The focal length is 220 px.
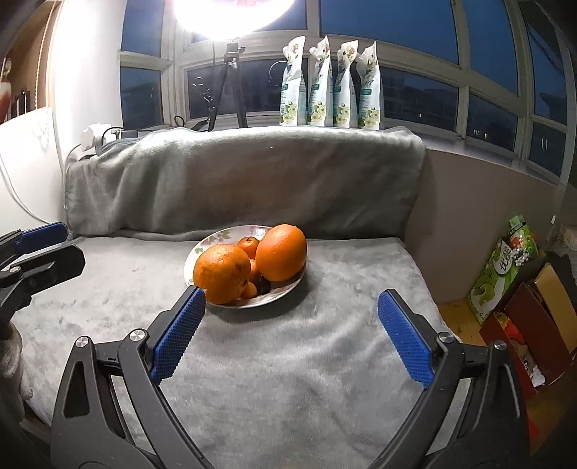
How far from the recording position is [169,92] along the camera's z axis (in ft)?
2.80

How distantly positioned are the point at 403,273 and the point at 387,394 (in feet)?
0.64

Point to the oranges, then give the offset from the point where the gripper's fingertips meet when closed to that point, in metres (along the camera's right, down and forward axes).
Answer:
[221, 273], offset (-0.071, 0.011, 0.091)

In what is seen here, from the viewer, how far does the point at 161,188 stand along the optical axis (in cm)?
36.6

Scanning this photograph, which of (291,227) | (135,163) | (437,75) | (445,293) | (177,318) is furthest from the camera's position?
(437,75)

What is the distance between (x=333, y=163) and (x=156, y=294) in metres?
0.34

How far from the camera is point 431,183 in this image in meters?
0.35

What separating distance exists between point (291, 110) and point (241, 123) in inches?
5.21

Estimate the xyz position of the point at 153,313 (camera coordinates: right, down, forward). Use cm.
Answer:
(-19.0, 11.9, 25.0)

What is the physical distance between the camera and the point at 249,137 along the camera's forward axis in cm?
32.6

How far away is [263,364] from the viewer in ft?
0.66

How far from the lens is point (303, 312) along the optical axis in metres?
0.26

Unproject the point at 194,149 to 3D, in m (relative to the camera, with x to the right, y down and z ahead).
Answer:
(-0.158, -0.129, 0.327)

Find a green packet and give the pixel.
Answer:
[505,274]

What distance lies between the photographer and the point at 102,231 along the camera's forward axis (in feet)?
1.30

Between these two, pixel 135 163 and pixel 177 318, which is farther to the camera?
pixel 135 163

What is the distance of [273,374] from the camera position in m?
0.19

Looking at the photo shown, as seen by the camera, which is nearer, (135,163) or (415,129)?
(135,163)

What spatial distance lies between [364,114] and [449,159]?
0.23 meters
